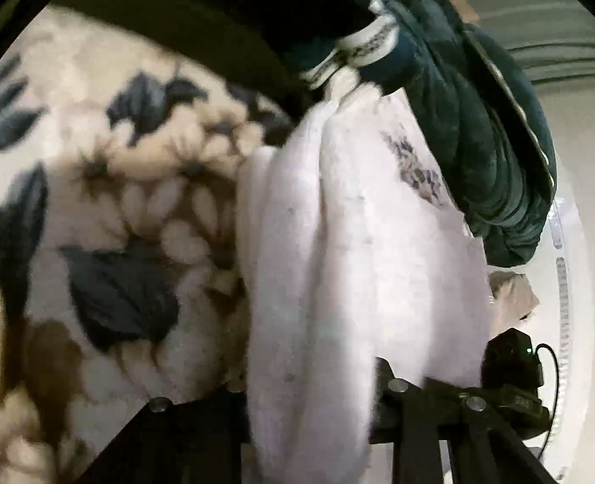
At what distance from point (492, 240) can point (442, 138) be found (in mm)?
408

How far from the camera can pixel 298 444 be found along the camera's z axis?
5.9 cm

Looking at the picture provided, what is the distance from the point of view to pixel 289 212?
88 millimetres

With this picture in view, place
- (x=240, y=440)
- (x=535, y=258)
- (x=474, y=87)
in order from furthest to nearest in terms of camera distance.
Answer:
(x=535, y=258) → (x=474, y=87) → (x=240, y=440)

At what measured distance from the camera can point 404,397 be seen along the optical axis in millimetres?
68

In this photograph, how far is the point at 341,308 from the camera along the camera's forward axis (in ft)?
0.242

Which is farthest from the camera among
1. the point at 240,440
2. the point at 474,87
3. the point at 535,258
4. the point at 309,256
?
the point at 535,258

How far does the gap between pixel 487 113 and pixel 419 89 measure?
0.435 ft

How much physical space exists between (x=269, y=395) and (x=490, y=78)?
539 millimetres

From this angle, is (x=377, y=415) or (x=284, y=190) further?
(x=284, y=190)

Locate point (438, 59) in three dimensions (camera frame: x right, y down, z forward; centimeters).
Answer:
(24.3, -33.6, 33.5)

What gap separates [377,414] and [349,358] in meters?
0.023

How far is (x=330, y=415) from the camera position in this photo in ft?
0.198

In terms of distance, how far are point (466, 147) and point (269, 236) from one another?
0.419 metres

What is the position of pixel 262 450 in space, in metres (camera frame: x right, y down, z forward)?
(-0.012, 0.062, 0.060)

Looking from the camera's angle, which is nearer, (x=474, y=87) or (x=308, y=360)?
(x=308, y=360)

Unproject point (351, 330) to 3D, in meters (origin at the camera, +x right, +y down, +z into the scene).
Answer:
(0.015, 0.025, 0.071)

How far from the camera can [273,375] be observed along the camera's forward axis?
71 millimetres

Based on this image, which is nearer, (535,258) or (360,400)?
(360,400)

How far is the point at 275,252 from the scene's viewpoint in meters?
0.085

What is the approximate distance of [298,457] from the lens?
5.7 cm

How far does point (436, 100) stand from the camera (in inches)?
13.20
